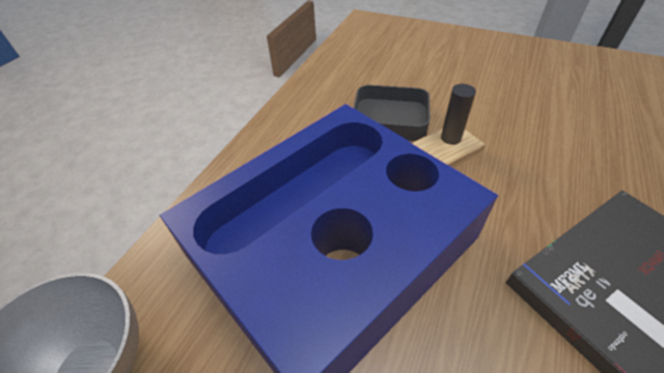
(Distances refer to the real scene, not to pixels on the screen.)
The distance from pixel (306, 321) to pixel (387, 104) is 30.3 cm.
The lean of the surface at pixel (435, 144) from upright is 90°.
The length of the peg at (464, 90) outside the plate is 5.9 cm.
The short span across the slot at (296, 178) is 5.0 cm.
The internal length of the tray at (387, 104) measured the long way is 8.1 cm.
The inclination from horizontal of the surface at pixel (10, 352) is 62°.
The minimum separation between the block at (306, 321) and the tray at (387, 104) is 2.3 cm.
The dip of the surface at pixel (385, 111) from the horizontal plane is 0°.
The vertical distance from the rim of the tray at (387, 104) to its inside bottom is 1.9 cm.
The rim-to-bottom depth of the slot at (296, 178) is 2.9 cm.
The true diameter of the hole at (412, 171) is 4.2 cm.
